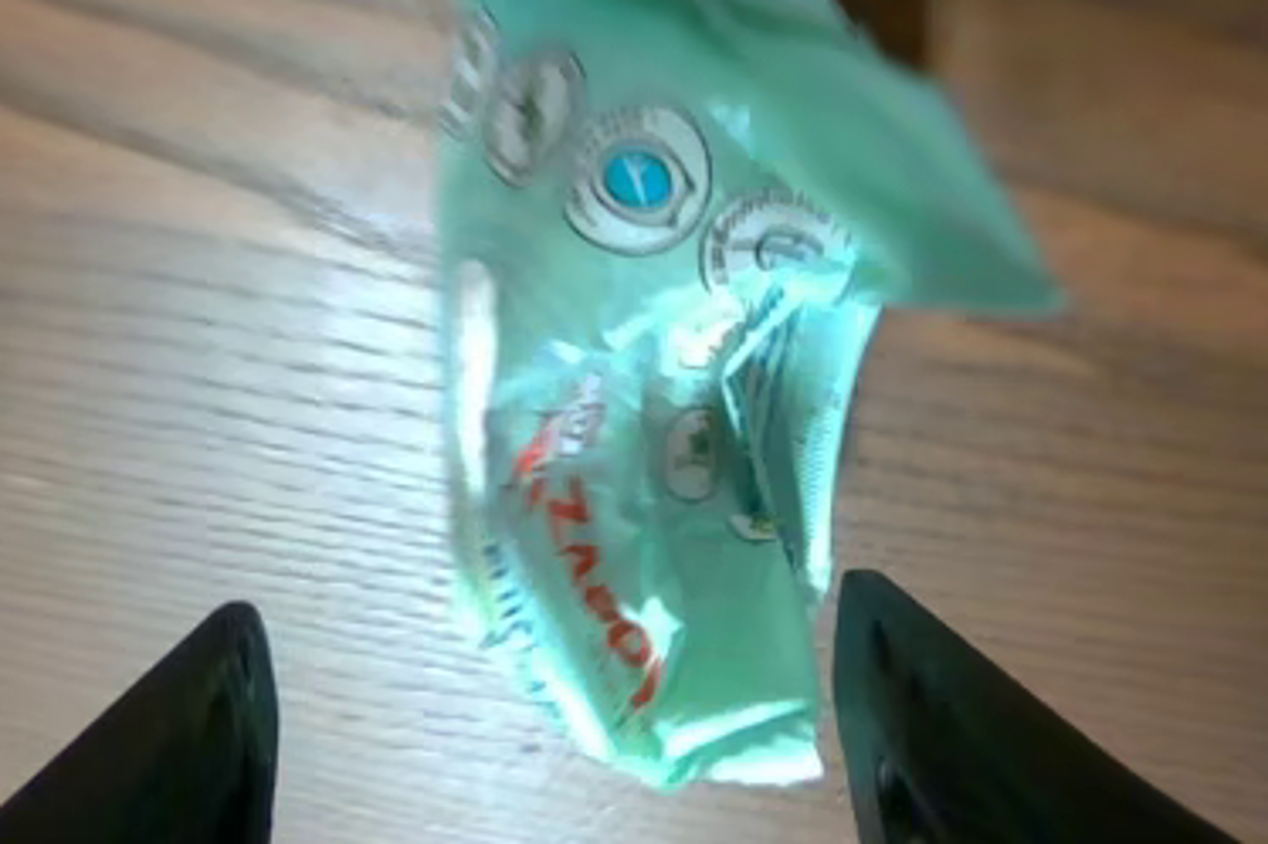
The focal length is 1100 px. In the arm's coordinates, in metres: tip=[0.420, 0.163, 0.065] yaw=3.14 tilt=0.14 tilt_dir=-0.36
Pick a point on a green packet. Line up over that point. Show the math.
Green packet: pixel (676, 405)
Where the gripper would land: (546, 545)
Error right in the image ≈ 0.013 m
Error up in the image ≈ 0.013 m
Image right, in the arm's axes = (cos(yaw), sin(yaw)) = (cos(3.14), sin(3.14)) = (-1.000, 0.002)
Image up, in the arm's axes = (-sin(yaw), cos(yaw)) = (-0.002, -1.000)
Move = error right · image right + error up · image up = 0.013 · (-1.000, 0.002) + 0.013 · (-0.002, -1.000) = (-0.013, -0.013) m
Target = tip + move = (0.420, 0.163) + (-0.013, -0.013) = (0.407, 0.150) m
Length of the move = √((-0.013)² + (-0.013)²) = 0.018 m
Lined up already (within 0.02 m)? 0.018 < 0.02, so yes
